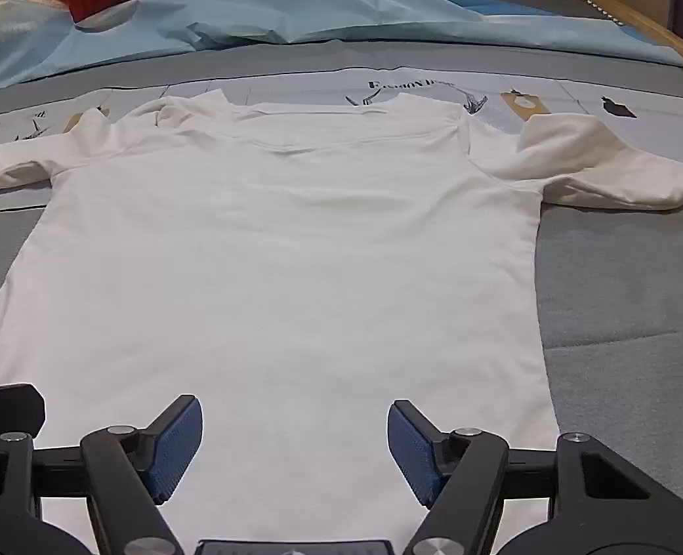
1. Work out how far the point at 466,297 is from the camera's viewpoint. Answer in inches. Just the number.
13.8
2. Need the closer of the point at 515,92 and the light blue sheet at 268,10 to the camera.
point at 515,92
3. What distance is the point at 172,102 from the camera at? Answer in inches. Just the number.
23.2
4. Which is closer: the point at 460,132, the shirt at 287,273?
shirt at 287,273
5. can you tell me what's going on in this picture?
a white top is spread out flat on a grey and white printed fabric surface, with dark gripper parts in the foreground and a light blue sheet at the back.
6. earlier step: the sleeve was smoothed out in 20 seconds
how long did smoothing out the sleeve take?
smoothing out the sleeve took 20 seconds.
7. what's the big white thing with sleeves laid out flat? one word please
shirt
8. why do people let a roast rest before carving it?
resting helps the meat hold onto its juices when you cut it.
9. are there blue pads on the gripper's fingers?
yes, the gripper's fingers have blue pads on them.
